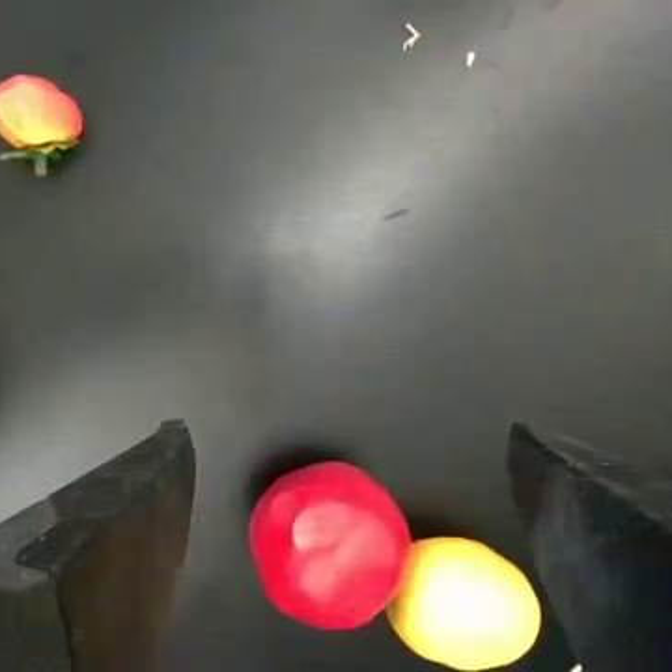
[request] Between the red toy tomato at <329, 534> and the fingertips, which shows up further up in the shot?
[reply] the fingertips
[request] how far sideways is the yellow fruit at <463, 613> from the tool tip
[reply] right by 6.2 centimetres
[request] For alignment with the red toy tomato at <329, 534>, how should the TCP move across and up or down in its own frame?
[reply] right by 0.1 centimetres, down by 10.2 centimetres
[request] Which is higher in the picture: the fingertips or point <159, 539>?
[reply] the fingertips
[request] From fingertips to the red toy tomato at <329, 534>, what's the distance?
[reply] about 14.9 centimetres
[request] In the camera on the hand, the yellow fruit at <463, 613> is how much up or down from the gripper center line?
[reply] down by 15.0 centimetres
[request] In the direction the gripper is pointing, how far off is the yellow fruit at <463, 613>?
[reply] about 11.5 centimetres
